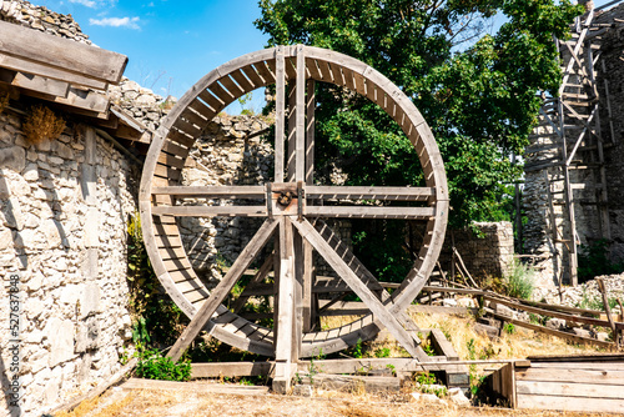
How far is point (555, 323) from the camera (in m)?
7.05
